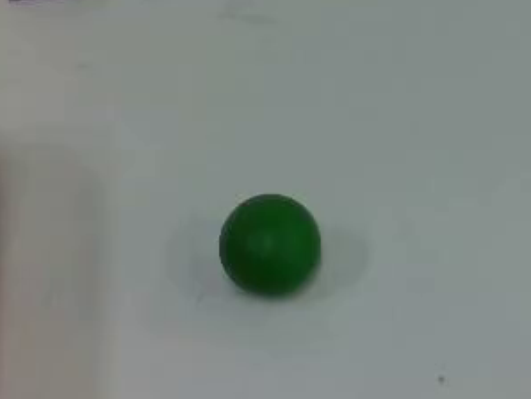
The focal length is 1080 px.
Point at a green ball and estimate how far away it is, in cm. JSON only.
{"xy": [268, 239], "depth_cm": 45.9}
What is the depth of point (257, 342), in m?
0.467
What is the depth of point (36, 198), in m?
0.523
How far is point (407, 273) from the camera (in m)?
0.490
